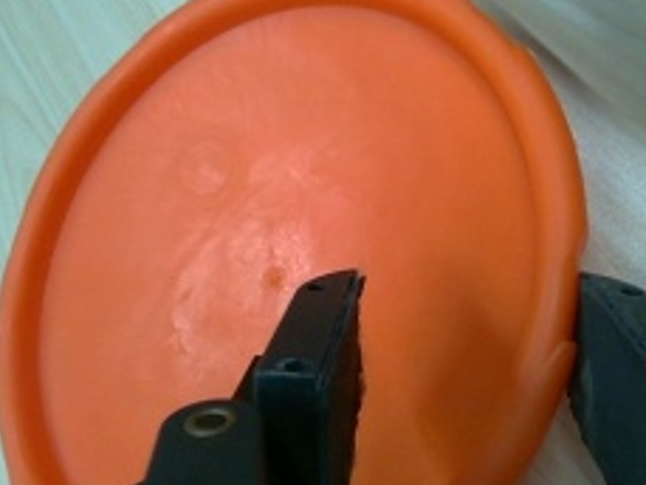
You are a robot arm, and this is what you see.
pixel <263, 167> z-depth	0.15 metres
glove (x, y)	can't see any glove
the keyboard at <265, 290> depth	keyboard not found
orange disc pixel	<275, 258>
